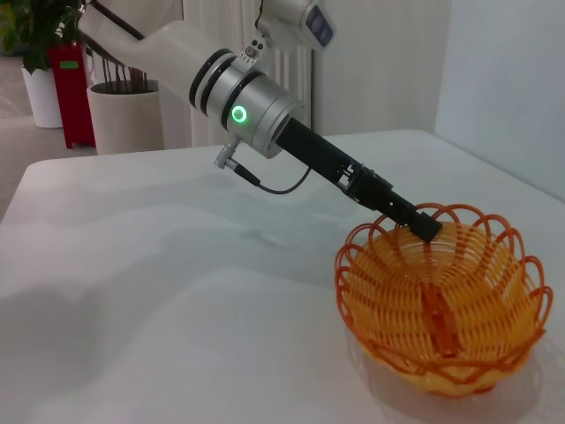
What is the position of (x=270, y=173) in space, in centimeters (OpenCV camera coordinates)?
(-2.2, -5.0, 67.0)

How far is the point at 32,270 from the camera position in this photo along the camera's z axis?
0.462 m

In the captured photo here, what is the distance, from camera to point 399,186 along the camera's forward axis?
24.72 inches

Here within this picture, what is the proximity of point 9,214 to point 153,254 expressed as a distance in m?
0.194

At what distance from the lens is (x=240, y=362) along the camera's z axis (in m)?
0.351

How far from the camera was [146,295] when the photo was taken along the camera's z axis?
0.425 m

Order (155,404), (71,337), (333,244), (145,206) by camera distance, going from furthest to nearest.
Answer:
(145,206) → (333,244) → (71,337) → (155,404)

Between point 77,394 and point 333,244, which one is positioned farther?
point 333,244

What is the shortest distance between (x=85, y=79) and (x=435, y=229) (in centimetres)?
228.8

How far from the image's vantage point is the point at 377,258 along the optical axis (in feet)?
1.273

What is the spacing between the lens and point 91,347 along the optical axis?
368mm

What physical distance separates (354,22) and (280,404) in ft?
3.955

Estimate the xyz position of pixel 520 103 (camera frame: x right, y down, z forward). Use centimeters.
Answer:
(27.8, -13.1, 64.6)

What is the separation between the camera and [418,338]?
0.344 meters

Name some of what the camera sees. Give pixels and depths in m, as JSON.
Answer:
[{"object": "white ribbed radiator", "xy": [221, 26], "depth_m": 1.417}, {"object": "white planter", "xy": [124, 115], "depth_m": 1.809}, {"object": "plain white table", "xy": [132, 265], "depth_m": 0.468}, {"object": "red pot", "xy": [69, 92], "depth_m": 2.371}]

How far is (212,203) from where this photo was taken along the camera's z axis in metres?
0.589

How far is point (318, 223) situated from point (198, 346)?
21.0 cm
